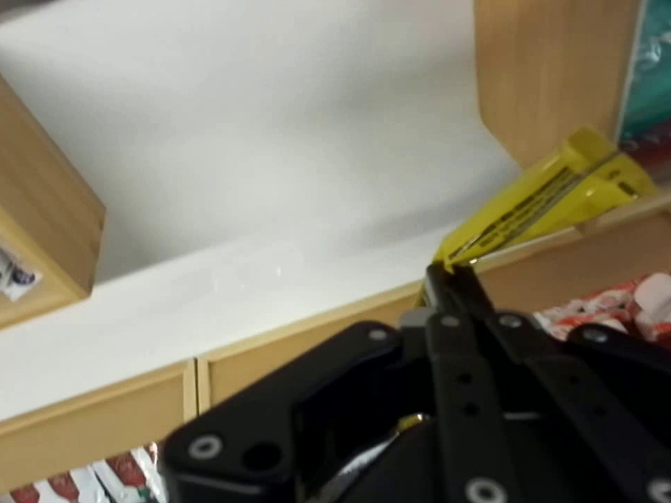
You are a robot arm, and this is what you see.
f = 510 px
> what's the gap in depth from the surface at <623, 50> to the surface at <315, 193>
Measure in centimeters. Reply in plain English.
Roughly 12.8 centimeters.
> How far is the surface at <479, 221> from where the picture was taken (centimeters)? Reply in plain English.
It's roughly 15.1 centimeters from the lens.
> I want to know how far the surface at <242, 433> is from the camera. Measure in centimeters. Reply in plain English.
I'd estimate 9.0 centimeters.
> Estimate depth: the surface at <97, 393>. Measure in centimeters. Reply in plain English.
Close to 33.4 centimeters.
